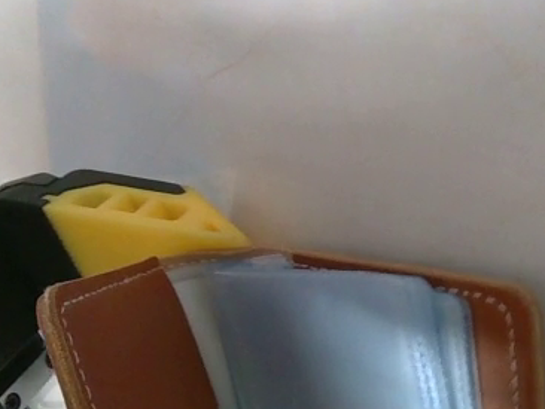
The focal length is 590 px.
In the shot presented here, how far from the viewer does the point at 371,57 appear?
0.13 m

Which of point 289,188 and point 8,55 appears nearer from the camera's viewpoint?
point 289,188

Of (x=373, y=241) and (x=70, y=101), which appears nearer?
(x=373, y=241)

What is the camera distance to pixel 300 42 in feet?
0.47

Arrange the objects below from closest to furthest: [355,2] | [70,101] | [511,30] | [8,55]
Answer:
[511,30], [355,2], [70,101], [8,55]

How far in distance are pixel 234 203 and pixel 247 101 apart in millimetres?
31

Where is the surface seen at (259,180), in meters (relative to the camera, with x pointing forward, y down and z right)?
(0.164, -0.006, -0.003)

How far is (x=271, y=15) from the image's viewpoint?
150mm

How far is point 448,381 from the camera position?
0.335 ft

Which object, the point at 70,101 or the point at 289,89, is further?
the point at 70,101

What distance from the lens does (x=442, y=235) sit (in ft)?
0.38

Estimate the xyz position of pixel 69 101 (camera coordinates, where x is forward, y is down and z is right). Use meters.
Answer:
(0.270, -0.046, -0.092)

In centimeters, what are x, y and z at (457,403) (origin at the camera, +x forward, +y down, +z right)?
(10.2, 3.6, 3.3)

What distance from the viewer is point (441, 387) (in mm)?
103

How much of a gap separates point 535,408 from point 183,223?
0.09m

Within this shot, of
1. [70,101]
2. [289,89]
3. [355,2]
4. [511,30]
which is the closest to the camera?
[511,30]

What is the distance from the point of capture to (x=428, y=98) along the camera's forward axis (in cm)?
11.5

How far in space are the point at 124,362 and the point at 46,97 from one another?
213 mm

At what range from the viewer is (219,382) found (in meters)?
0.13

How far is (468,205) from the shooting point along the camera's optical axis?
0.11 m

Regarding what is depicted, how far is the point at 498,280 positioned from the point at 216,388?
0.07 m

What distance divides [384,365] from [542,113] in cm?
5.4

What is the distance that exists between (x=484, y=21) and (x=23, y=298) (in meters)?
0.15
